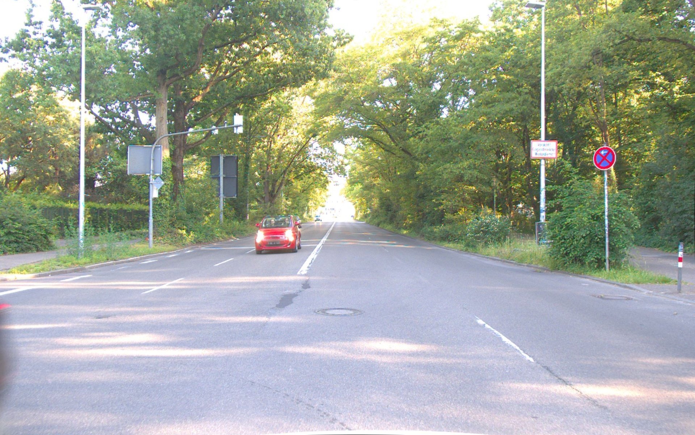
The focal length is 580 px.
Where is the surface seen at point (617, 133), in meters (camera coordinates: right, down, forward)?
(18.60, -5.41, 41.11)

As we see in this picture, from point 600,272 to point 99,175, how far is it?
53706 mm

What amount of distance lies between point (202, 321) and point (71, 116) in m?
43.9

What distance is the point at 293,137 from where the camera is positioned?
7100 centimetres

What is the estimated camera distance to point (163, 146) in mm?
29234

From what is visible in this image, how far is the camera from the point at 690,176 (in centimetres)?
2217

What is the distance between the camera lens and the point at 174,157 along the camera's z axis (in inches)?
1320

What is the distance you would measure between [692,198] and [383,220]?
182ft

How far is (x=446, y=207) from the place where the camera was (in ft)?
108

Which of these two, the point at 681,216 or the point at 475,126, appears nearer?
the point at 681,216

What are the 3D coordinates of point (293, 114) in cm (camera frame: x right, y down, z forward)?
(-684, -1079, 6662)

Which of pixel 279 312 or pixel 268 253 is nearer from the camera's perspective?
pixel 279 312

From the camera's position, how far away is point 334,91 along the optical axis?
4366 centimetres

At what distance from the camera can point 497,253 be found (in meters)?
22.7

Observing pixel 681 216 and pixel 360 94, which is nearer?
pixel 681 216

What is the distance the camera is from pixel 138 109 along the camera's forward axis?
109 ft

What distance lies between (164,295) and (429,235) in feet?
83.3

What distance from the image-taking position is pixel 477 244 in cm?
2523

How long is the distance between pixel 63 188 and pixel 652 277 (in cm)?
5104

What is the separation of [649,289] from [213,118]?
3298cm

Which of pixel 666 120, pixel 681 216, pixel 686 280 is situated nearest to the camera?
pixel 686 280

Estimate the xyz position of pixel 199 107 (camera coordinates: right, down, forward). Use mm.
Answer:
(-9485, -6256, 36027)

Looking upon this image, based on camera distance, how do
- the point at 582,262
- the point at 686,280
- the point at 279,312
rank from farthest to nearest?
the point at 582,262 > the point at 686,280 > the point at 279,312
